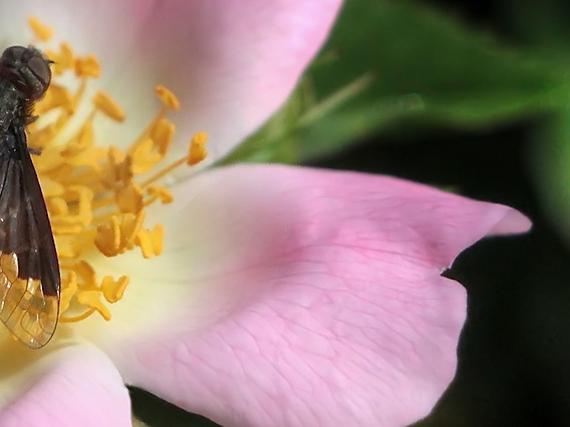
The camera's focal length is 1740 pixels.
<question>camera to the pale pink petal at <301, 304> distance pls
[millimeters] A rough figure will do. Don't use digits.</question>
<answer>seventy-seven millimetres</answer>
